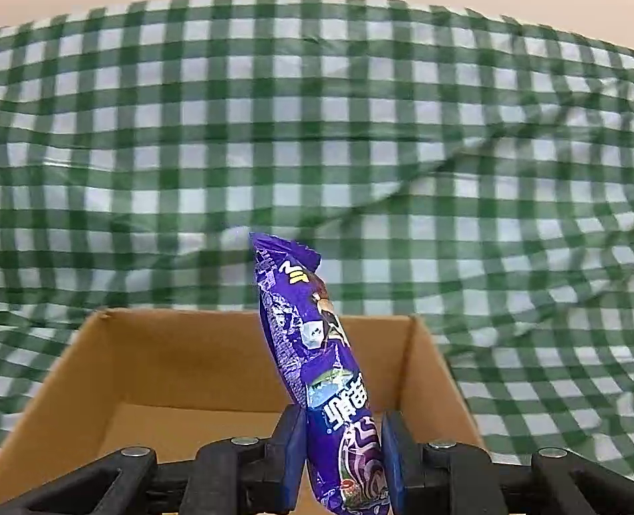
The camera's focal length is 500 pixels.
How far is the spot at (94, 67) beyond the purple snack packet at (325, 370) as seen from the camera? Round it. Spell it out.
Forty-seven centimetres.

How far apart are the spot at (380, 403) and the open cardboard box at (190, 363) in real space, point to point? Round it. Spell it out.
Eighteen centimetres.

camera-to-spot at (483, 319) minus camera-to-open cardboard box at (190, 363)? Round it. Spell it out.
Sixteen centimetres.

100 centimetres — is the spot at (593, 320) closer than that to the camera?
Yes.

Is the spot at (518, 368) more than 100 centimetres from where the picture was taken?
No.

